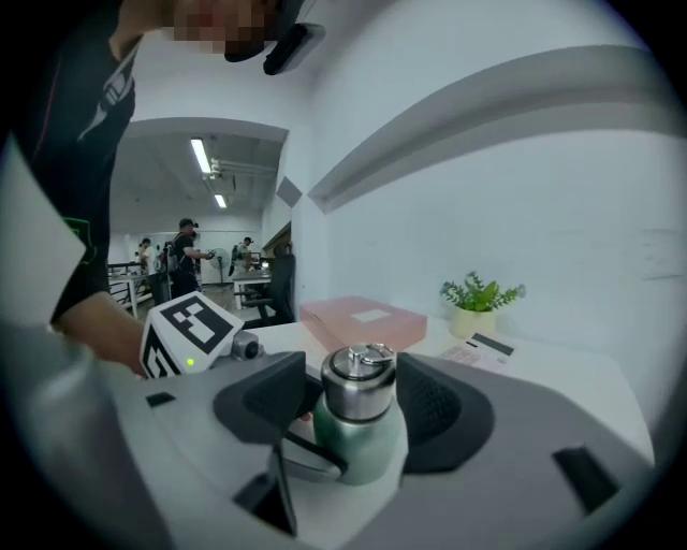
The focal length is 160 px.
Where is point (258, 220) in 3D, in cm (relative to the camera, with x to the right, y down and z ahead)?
(-286.8, -164.5, 462.9)

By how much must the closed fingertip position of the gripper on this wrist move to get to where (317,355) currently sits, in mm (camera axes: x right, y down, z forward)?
(-61, 126, 219)

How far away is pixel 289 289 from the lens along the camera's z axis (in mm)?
1441

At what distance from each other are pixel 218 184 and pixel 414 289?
4.822 m

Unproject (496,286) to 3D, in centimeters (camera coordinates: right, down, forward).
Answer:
(38.2, 3.6, 33.1)

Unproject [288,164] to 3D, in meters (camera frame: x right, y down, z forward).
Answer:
(-0.476, -0.851, 1.099)

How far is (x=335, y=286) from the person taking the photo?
1.190 metres

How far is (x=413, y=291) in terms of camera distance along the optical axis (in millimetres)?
629

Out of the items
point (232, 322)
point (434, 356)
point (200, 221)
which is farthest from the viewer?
point (200, 221)

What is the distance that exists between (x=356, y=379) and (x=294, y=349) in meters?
0.305

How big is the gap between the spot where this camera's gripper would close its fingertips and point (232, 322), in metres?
0.109

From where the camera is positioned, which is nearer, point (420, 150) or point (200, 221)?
point (420, 150)

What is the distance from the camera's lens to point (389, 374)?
95mm

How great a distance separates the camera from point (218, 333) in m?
0.111

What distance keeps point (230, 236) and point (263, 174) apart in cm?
249.9

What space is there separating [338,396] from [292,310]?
150.1cm

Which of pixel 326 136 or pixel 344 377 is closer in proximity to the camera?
pixel 344 377

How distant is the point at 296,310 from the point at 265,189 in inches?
162.43

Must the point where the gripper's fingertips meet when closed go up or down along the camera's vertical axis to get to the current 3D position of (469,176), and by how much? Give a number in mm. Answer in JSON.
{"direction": "up", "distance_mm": 364}

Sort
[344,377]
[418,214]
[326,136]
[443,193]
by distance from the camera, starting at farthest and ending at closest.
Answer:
[326,136] → [418,214] → [443,193] → [344,377]

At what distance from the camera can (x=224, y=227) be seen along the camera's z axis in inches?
165.69

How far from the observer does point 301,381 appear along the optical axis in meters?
0.083

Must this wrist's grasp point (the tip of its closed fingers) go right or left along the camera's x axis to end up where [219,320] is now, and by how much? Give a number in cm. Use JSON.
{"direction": "left", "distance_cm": 11.2}

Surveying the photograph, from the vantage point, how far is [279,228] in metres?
2.534

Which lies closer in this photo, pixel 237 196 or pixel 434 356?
pixel 434 356

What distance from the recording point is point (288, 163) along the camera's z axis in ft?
3.603

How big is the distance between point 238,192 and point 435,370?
5.519 m
